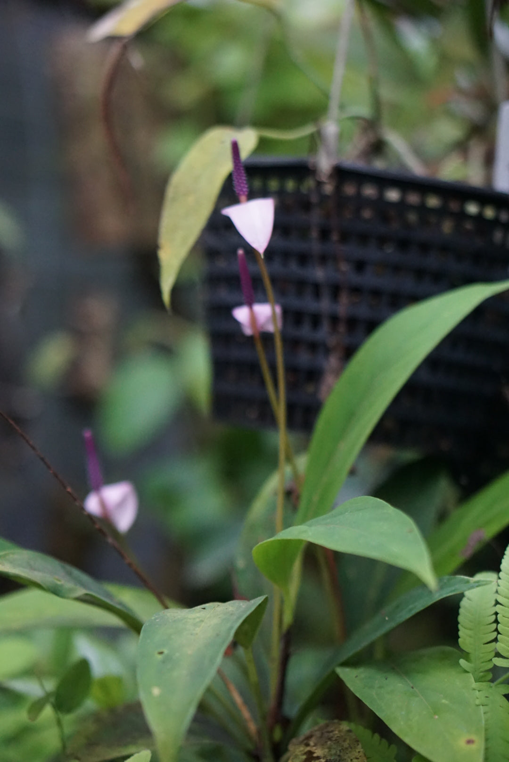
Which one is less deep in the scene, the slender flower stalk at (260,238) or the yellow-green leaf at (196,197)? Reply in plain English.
Measured from the camera, the closer of the slender flower stalk at (260,238) and the yellow-green leaf at (196,197) is the slender flower stalk.
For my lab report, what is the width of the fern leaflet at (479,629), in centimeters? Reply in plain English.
Side to side, the width of the fern leaflet at (479,629) is about 1.6 centimeters.
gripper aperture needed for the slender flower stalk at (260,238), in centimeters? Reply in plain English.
The width across the slender flower stalk at (260,238) works out to 0.3 centimeters.
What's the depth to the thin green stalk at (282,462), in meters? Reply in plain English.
The z-distance from the camera to the thin green stalk at (282,462) is 0.440 meters.
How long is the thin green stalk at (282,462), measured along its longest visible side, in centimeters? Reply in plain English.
The physical length of the thin green stalk at (282,462) comes to roughly 22.2 centimeters.
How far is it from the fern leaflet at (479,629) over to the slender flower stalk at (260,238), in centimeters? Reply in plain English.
The direct distance between the fern leaflet at (479,629) and the slender flower stalk at (260,238) works out to 19.0 centimeters.
